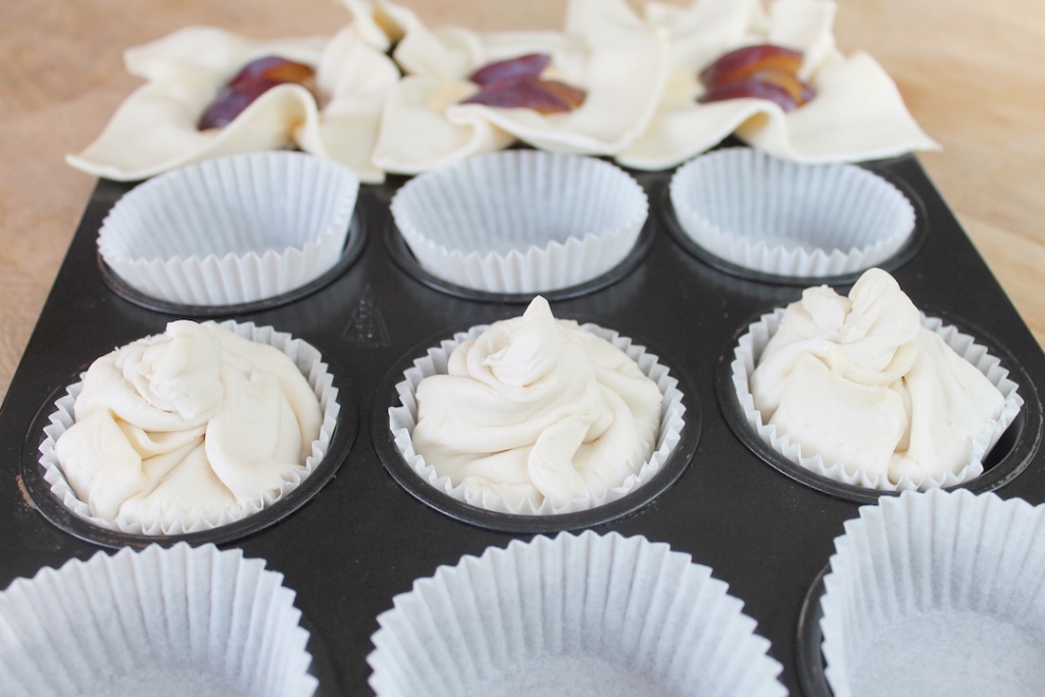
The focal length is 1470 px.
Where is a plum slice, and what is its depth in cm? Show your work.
Location: (524, 86)
Opposite edges: (469, 79), (586, 95)
Apparent span = √((586 - 469)² + (95 - 79)²) = 118 px
Actual span ≈ 3.6 cm
Depth = focal length · actual span / apparent span = 1470 · 3.6 / 118 = 44.8 cm
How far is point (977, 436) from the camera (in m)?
0.33
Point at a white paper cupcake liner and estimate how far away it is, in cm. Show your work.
Location: (249, 508)
Opposite edges: (56, 495), (337, 393)
Apparent span = √((337 - 56)² + (495 - 393)²) = 299 px
Actual span ≈ 6.9 cm
Depth = focal length · actual span / apparent span = 1470 · 6.9 / 299 = 33.9 cm
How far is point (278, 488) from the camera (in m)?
0.33
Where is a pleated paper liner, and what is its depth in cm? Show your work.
Location: (203, 531)
Opposite edges: (31, 499), (356, 421)
Apparent span = √((356 - 31)² + (499 - 421)²) = 334 px
Actual span ≈ 7.5 cm
Depth = focal length · actual span / apparent span = 1470 · 7.5 / 334 = 33.0 cm
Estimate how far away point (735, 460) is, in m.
0.33
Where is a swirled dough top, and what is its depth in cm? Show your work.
Location: (187, 427)
Opposite edges: (57, 458), (314, 395)
Apparent span = √((314 - 57)² + (458 - 395)²) = 265 px
Actual span ≈ 5.8 cm
Depth = focal length · actual span / apparent span = 1470 · 5.8 / 265 = 32.2 cm
